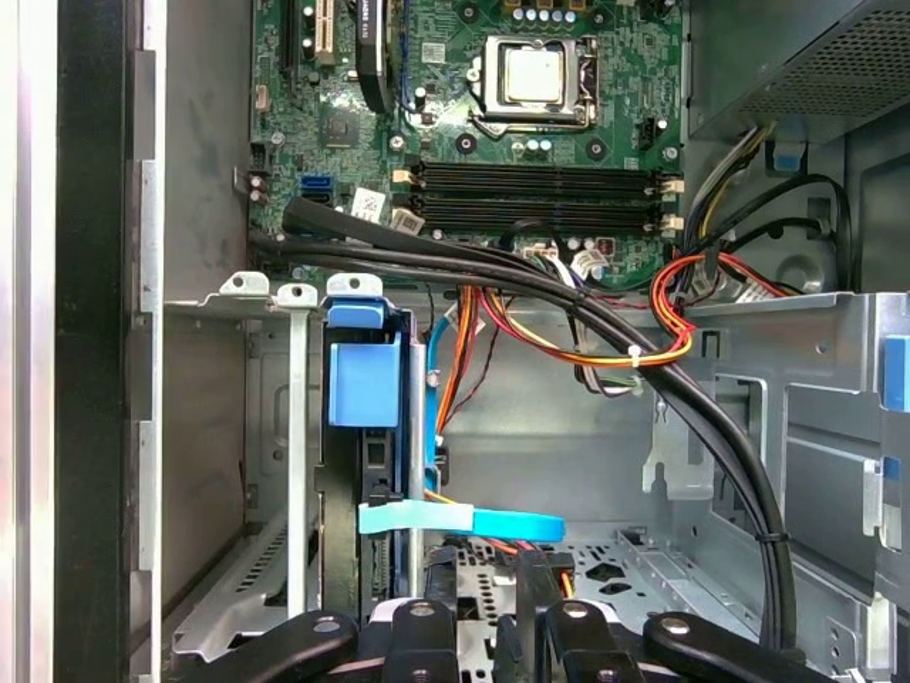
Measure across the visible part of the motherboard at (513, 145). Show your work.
Real span ≈ 24.2 cm
Edges: (252, 145), (678, 145)
Apparent span = 678 − 252 = 426 px
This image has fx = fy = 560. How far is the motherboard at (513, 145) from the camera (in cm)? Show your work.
Depth = focal length × real span ÷ apparent span = 560 × 24.2 ÷ 426 = 31.8 cm
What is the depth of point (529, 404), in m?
0.34
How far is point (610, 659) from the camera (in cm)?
9.1
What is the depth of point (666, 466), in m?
0.28
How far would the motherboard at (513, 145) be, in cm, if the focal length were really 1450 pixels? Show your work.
Depth = focal length × real span ÷ apparent span = 1450 × 24.2 ÷ 426 = 82.4 cm
